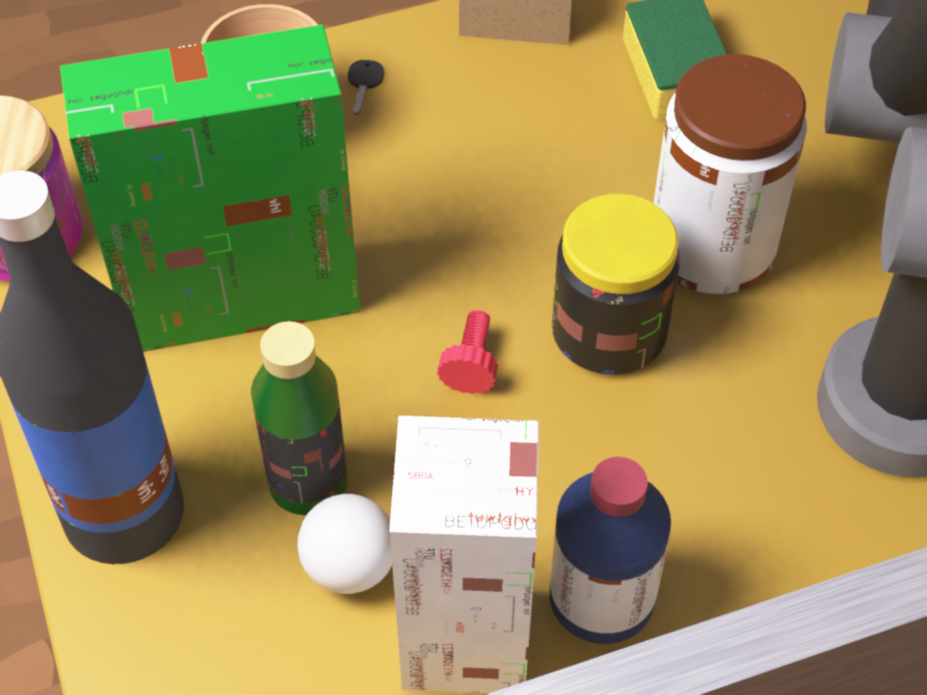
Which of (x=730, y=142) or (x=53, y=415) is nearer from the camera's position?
(x=53, y=415)

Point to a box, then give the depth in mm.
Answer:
[463, 551], 808 mm

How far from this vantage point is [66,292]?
821 mm

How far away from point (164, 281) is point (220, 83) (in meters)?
0.15

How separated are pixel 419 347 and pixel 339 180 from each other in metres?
0.15

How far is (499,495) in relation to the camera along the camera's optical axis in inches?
31.73

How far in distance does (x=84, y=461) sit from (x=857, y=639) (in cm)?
54.1

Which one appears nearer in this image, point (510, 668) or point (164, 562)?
point (510, 668)

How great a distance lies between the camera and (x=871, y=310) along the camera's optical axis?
1.11 m

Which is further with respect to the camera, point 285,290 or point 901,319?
point 285,290

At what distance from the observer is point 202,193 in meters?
0.98

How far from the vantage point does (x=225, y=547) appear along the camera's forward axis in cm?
100.4

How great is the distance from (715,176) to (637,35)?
0.24 metres

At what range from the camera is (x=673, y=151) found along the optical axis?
1.03m

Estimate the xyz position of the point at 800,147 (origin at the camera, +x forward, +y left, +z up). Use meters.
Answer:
(1.023, -0.212, 0.125)

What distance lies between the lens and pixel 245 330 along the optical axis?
1095 mm

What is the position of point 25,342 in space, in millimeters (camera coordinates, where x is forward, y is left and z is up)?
(831, 223, 3)

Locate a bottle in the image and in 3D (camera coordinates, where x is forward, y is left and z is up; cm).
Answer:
(298, 421), at (93.1, 9.4, -4.2)

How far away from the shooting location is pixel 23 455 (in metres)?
1.04
